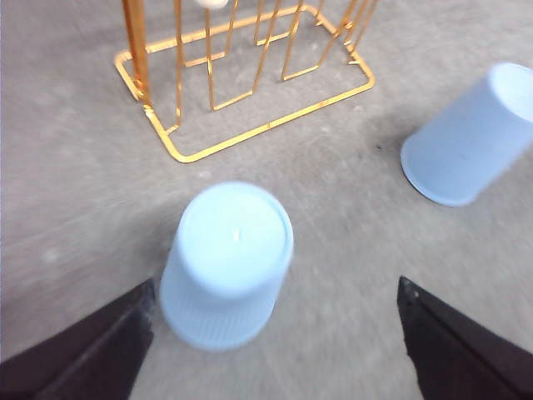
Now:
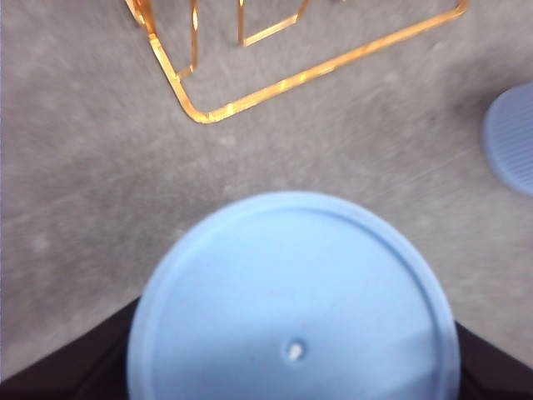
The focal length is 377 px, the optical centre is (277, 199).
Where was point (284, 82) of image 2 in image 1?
[246, 134]
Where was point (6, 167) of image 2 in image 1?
[29, 198]
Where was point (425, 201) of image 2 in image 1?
[364, 213]
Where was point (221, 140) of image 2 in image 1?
[200, 174]
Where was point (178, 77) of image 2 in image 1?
[166, 132]
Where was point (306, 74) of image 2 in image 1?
[262, 128]
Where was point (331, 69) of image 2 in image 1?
[280, 125]
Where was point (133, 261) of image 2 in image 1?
[129, 266]
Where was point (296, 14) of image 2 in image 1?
[251, 91]
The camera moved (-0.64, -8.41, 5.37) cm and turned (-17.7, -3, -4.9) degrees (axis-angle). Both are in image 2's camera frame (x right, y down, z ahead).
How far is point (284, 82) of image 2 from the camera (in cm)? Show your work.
Match in image 1: (246, 134)
Lens distortion: small
Corrected for the turn = (246, 134) rotated by (17.7, 3, 4.9) degrees = (275, 1)
Parallax in y = 1 - 82 = -81 px
Pixels from centre = 1 - 199 = -198 px
Depth = (focal length × move down - pixels from centre × move ahead) / parallax = (377 × (-8.41) - (-198) × 5.37) / (-81) = (-3170.57 - (-1063.26)) / (-81) = -2107.31 / (-81) = 26.0 cm
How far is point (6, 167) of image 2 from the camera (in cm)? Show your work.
Match in image 1: (29, 198)
Lens distortion: small
Corrected for the turn = (29, 198) rotated by (17.7, 3, 4.9) degrees = (49, 58)
Parallax in y = 58 - 167 = -109 px
Pixels from centre = 58 - 199 = -141 px
Depth = (focal length × move down - pixels from centre × move ahead) / parallax = (377 × (-8.41) - (-141) × 5.37) / (-109) = (-3170.57 - (-757.17)) / (-109) = -2413.4 / (-109) = 22.1 cm
